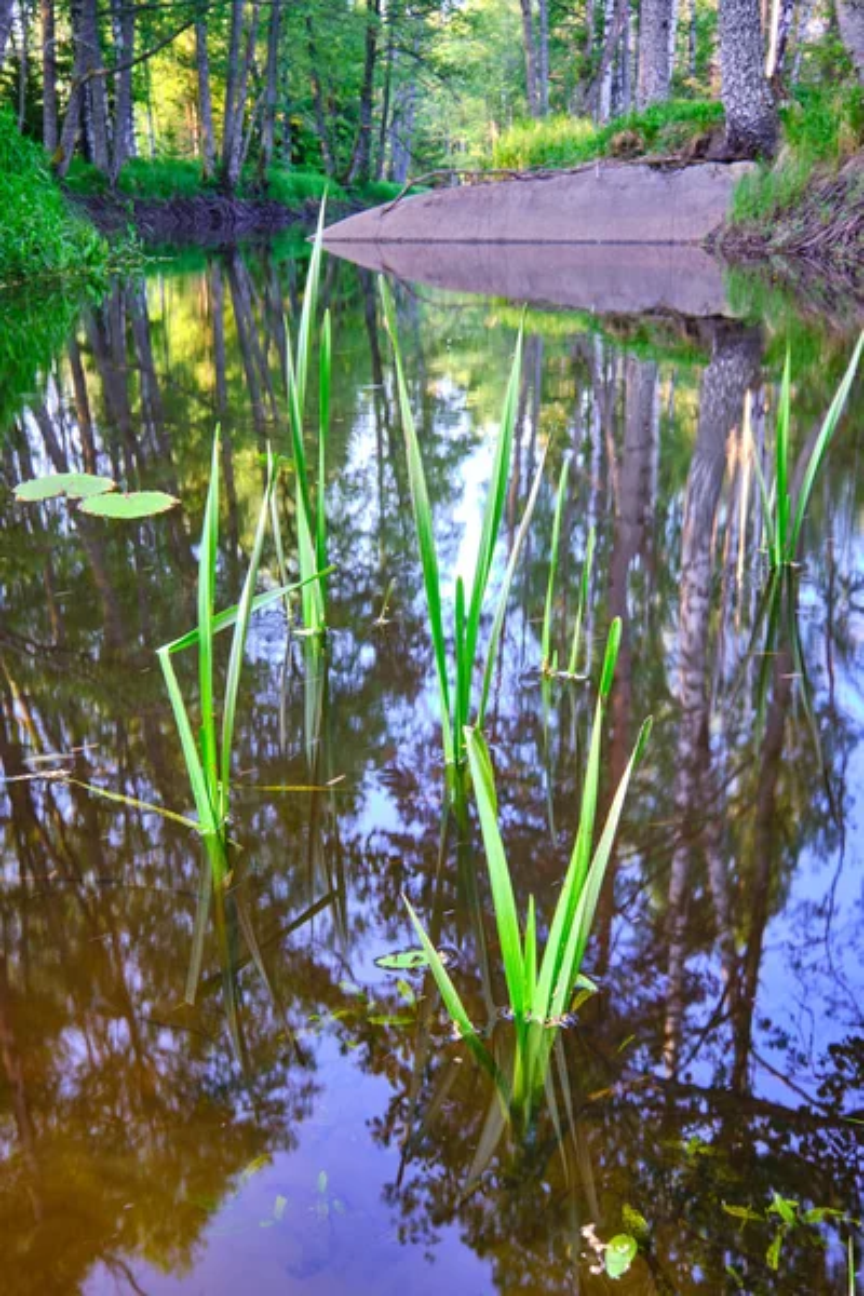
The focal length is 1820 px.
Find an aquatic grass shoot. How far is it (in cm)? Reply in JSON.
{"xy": [433, 582], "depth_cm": 187.9}
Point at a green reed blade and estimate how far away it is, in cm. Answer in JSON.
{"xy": [420, 523], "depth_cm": 187.5}
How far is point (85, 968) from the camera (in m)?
1.82
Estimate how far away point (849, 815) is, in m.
1.89
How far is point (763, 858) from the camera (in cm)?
186.8
